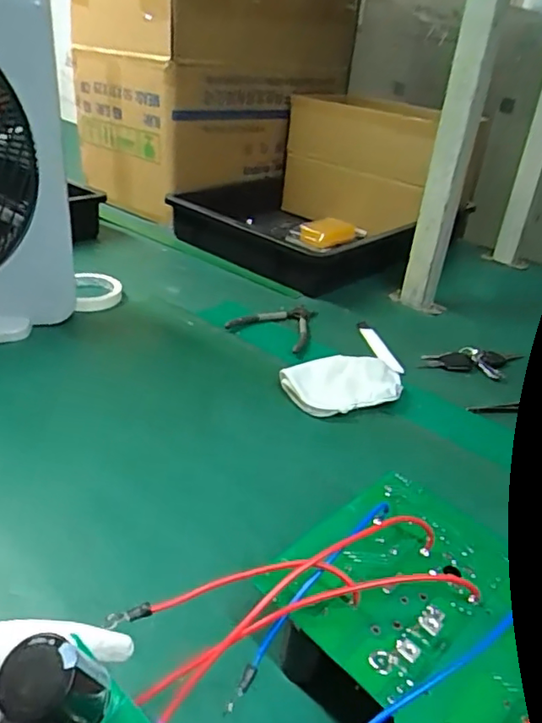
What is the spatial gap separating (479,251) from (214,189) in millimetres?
554

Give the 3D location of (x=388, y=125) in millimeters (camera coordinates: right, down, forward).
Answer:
(207, -415, 985)

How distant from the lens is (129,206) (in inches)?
44.35

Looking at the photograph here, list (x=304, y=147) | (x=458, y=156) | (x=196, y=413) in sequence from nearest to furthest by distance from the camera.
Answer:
(x=196, y=413), (x=458, y=156), (x=304, y=147)

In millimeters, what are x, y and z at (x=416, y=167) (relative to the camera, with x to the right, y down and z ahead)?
(263, -350, 1010)

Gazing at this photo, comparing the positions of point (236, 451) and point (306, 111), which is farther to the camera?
point (306, 111)

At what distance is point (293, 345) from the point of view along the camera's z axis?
0.71 m

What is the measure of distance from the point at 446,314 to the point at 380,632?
0.61 meters

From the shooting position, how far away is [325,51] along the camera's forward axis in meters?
1.15

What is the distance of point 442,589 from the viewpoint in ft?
1.16

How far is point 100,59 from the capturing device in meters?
1.02

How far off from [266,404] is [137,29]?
2.369 ft

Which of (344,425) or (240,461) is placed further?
(344,425)

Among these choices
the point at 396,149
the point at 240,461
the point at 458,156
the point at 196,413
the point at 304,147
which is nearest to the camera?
the point at 240,461

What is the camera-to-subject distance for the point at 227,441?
53.8 centimetres

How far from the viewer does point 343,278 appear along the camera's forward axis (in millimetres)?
947

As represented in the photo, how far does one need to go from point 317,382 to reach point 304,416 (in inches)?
1.87

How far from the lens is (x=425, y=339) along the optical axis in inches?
32.62

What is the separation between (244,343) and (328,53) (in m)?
0.78

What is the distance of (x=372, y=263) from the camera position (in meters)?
0.94

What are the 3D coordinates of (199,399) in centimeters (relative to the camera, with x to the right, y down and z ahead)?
(-7.7, 4.0, 60.0)

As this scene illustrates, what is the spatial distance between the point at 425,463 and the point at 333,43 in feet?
3.17

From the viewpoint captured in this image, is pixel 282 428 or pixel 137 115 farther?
pixel 137 115
